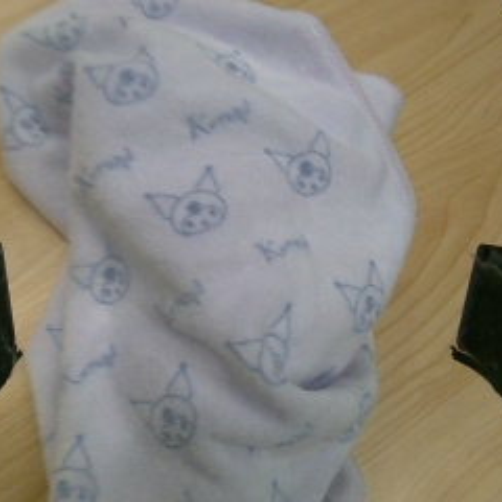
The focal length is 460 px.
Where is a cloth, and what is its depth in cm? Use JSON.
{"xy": [195, 124], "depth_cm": 17.6}
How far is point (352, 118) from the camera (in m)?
0.199
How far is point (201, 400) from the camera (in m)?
0.155
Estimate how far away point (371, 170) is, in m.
0.195
